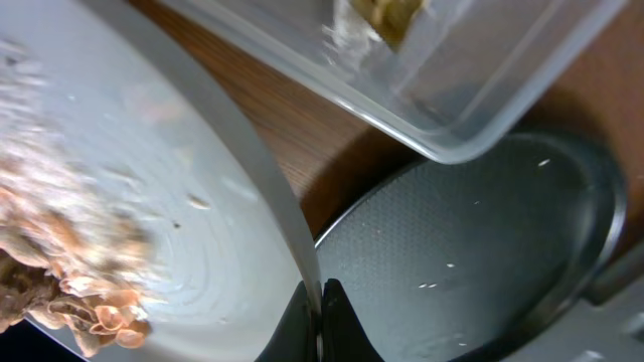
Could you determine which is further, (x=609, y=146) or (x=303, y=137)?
(x=609, y=146)

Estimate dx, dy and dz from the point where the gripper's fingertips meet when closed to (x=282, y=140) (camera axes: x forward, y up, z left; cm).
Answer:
(11.8, 6.1, 2.6)

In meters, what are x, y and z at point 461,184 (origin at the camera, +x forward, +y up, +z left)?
(0.266, -0.002, -0.112)

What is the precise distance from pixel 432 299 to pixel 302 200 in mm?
195

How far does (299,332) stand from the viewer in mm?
64

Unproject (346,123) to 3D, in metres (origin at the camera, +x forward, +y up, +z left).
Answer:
(0.218, 0.039, -0.015)

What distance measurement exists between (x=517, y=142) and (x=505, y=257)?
0.139 metres

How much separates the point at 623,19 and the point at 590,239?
0.228m

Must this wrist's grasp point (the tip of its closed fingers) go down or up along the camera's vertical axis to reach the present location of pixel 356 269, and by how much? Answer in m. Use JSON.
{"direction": "down", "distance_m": 0.044}

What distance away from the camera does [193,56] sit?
17.6cm

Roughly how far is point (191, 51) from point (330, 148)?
102mm

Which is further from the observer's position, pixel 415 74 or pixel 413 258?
pixel 413 258

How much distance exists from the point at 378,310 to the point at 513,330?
22.3cm

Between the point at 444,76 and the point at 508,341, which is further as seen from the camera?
the point at 508,341

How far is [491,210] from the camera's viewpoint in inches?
11.51

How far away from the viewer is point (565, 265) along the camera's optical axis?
372 millimetres

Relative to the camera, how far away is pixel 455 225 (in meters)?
0.290

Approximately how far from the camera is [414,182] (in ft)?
0.825

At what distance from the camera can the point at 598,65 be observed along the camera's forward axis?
24.5 cm

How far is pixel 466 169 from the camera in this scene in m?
0.259

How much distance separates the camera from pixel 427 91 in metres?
0.217

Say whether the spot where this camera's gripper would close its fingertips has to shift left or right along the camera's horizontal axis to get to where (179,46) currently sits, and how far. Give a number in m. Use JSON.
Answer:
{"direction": "left", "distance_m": 0.074}

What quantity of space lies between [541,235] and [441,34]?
24.8 cm

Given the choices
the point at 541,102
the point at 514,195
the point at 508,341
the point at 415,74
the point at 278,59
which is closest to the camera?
the point at 278,59

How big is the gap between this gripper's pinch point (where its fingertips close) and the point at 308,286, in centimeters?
1.2

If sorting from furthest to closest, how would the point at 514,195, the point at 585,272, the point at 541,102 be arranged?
1. the point at 585,272
2. the point at 514,195
3. the point at 541,102

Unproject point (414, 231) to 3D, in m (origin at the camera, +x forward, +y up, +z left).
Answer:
(0.281, -0.043, -0.077)
